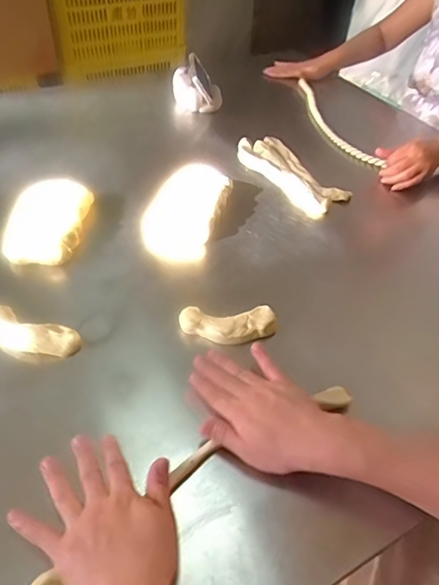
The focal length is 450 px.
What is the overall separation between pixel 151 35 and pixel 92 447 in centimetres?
183.3

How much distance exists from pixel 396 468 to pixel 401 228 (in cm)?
68.5

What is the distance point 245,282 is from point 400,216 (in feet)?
1.396

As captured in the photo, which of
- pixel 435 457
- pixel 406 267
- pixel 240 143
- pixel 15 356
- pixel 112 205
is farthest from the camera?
pixel 406 267

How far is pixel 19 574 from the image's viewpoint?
426 millimetres

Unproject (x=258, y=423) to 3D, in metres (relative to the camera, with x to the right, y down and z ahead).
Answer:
(0.043, 0.144, 0.497)

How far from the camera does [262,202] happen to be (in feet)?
2.808

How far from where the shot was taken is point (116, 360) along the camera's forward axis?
2.029 ft

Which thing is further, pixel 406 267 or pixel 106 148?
pixel 406 267

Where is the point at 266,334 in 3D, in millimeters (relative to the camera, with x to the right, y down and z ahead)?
(66, 58, 630)

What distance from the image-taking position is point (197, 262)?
766mm

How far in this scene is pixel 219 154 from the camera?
3.085 feet

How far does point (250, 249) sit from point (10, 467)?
47.2cm

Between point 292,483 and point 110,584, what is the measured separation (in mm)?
211

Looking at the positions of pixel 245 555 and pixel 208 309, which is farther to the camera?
pixel 208 309

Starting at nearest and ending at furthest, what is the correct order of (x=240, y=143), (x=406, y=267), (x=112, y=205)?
(x=112, y=205)
(x=240, y=143)
(x=406, y=267)

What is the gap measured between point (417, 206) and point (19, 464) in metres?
0.852

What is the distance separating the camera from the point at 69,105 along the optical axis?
1035 millimetres

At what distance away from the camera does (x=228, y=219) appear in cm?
80.1

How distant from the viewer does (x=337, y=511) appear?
1.557 ft

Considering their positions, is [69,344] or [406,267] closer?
[69,344]

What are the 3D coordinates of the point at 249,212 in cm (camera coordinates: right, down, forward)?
(5.6, -15.0, 84.5)

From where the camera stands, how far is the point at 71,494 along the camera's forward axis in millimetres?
459
